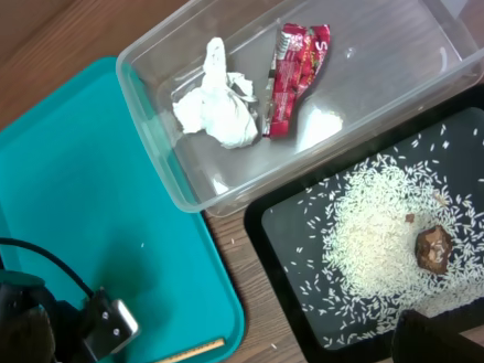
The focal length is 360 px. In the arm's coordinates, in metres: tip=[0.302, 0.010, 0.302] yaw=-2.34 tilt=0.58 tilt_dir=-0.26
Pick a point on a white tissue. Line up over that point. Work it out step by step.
White tissue: pixel (213, 108)
Spot straight below the gripper: (308, 248)
Gap right in the picture ≈ -0.096 m
Gap up in the picture ≈ 0.151 m
Picture right, in the arm's axes = (cos(yaw), sin(yaw)) = (cos(-2.34), sin(-2.34)) = (-0.696, -0.718)
Picture up, in the arm's axes = (-sin(yaw), cos(yaw)) = (0.718, -0.696)
Move = gap right × picture right + gap up × picture up = -0.096 × (-0.696, -0.718) + 0.151 × (0.718, -0.696) = (0.175, -0.036) m
New position = tip + move = (0.302, 0.010) + (0.175, -0.036) = (0.477, -0.026) m
Length of the move = √(0.175² + (-0.036)²) = 0.179 m
Lined up before the move (within 0.02 m)? 0.179 ≥ 0.02, so no
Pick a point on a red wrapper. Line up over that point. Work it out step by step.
Red wrapper: pixel (303, 42)
Spot straight below the gripper: (308, 248)
Gap right in the picture ≈ 0.001 m
Gap up in the picture ≈ 0.218 m
Picture right, in the arm's axes = (cos(yaw), sin(yaw)) = (cos(-2.34), sin(-2.34)) = (-0.696, -0.718)
Picture up, in the arm's axes = (-sin(yaw), cos(yaw)) = (0.718, -0.696)
Move = gap right × picture right + gap up × picture up = 0.001 × (-0.696, -0.718) + 0.218 × (0.718, -0.696) = (0.156, -0.152) m
New position = tip + move = (0.302, 0.010) + (0.156, -0.152) = (0.458, -0.142) m
Length of the move = √(0.156² + (-0.152)²) = 0.218 m
Lined up before the move (within 0.02 m)? 0.218 ≥ 0.02, so no
